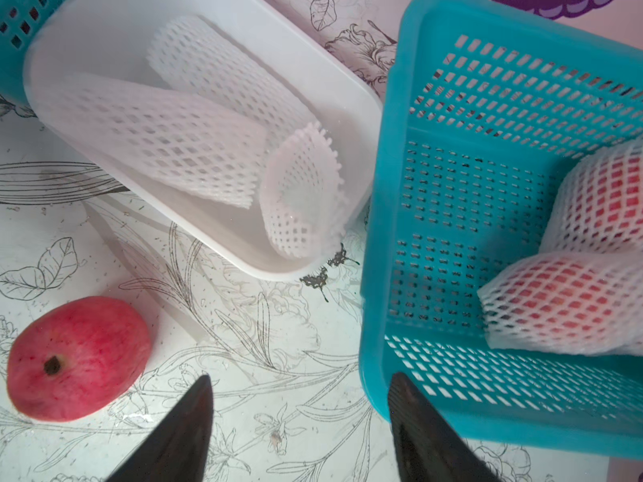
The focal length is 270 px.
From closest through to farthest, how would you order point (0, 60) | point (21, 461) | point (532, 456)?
point (0, 60), point (21, 461), point (532, 456)

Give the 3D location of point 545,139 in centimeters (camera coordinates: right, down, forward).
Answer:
(22.4, -9.6, 29.0)

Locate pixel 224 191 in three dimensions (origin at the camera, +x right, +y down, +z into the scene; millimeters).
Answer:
(-76, -36, 205)

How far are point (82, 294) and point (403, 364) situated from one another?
0.263m

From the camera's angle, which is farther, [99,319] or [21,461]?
[21,461]

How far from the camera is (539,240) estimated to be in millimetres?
310

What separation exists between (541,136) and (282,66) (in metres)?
0.263

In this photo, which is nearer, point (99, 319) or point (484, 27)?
point (99, 319)

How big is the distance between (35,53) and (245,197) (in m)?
0.158

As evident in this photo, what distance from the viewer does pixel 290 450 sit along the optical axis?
23.9cm

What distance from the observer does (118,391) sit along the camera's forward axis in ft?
0.571

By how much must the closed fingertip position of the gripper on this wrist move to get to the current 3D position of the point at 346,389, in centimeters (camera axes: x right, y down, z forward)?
(2.9, 7.9, 15.9)

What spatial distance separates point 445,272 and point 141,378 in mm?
295

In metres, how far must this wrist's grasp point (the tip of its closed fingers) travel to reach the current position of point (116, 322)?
0.154

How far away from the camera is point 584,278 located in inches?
8.77

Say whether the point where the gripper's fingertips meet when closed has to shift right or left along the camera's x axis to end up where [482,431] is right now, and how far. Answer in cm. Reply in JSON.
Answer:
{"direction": "right", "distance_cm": 9.8}

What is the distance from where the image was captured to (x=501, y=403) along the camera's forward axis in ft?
0.610

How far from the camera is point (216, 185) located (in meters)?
0.198

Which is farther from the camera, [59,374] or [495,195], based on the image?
[495,195]

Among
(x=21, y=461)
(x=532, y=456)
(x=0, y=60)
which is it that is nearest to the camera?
(x=0, y=60)

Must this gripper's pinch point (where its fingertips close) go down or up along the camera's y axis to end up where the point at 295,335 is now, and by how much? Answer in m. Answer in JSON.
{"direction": "down", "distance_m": 0.031}

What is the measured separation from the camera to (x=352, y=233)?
270mm

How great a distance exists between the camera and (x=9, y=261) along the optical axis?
0.203 metres

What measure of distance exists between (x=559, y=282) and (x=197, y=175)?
11.27 inches

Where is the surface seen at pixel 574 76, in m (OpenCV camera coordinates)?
(0.198, -0.121, 0.228)

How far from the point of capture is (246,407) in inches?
9.23

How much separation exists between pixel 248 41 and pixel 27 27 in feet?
0.479
